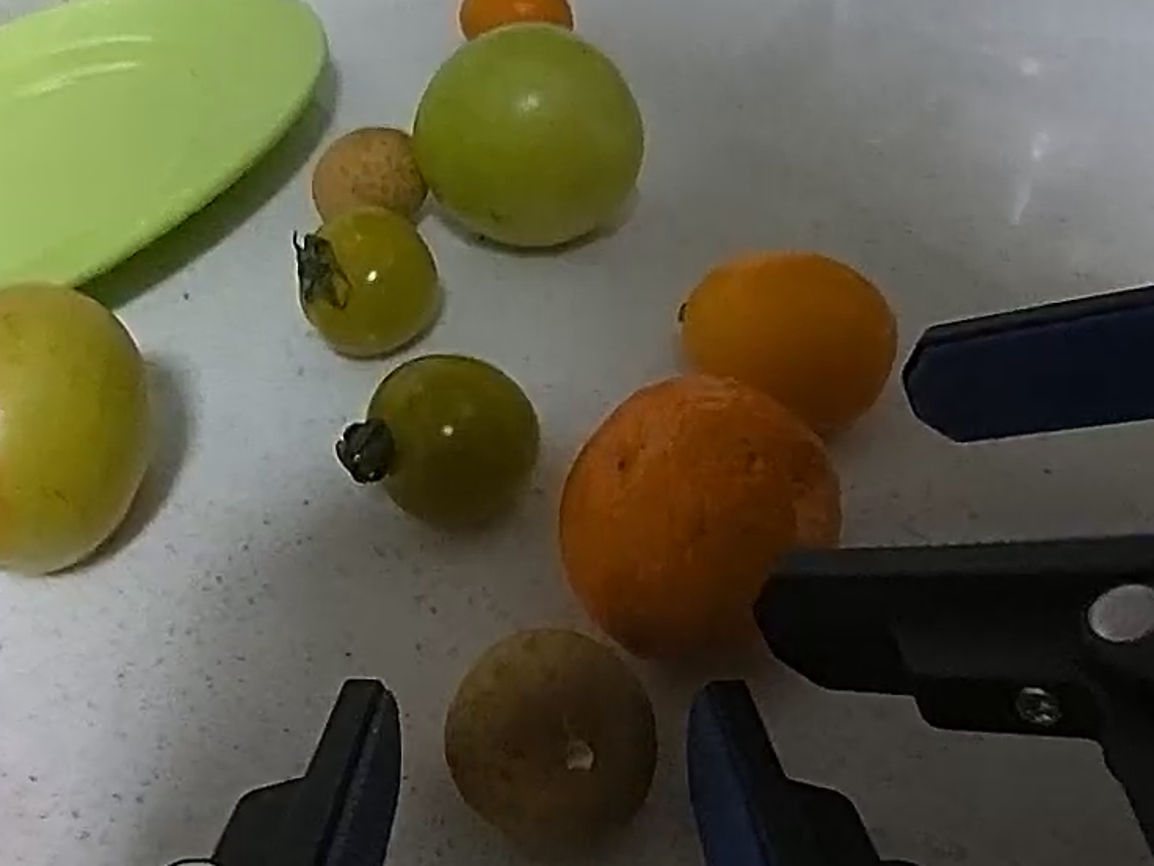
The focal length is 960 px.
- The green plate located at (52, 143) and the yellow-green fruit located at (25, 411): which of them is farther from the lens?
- The green plate.
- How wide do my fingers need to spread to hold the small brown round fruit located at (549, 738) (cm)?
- 2.8cm.
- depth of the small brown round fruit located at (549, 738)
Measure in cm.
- 11.0cm.
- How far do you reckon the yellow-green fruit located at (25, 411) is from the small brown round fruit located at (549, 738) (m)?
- 0.092m.
